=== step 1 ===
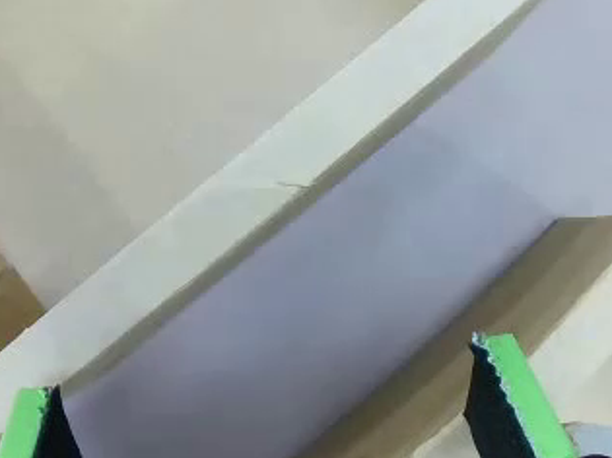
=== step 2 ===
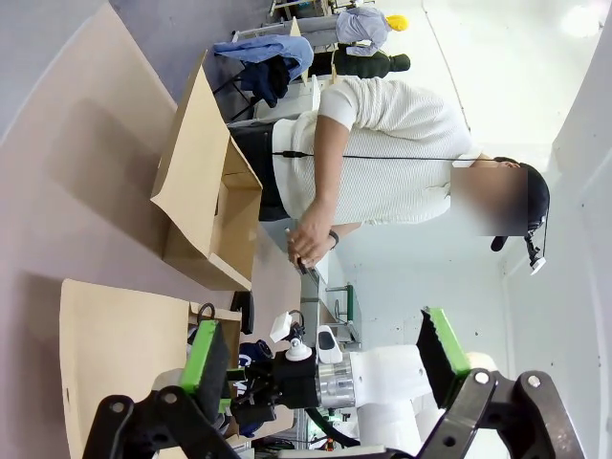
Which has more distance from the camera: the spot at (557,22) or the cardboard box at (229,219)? spot at (557,22)
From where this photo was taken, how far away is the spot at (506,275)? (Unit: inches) 137.5
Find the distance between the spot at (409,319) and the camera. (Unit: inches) 143.6
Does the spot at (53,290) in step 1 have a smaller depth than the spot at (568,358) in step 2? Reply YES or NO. YES
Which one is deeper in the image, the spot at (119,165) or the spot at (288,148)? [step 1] spot at (119,165)
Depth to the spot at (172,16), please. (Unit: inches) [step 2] 69.4
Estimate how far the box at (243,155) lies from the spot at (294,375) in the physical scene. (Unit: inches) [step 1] 4.5
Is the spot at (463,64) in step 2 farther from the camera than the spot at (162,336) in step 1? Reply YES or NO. YES
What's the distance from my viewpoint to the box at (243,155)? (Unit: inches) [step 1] 5.6
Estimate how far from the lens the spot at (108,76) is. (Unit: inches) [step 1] 9.4
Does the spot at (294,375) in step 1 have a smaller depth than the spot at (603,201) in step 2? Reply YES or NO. YES
